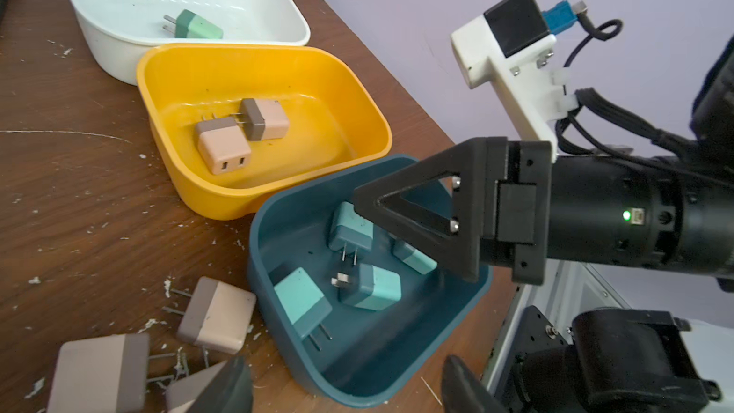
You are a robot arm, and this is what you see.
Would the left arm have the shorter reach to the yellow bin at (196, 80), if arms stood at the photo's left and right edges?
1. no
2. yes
2
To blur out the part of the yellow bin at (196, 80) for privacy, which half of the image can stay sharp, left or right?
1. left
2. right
2
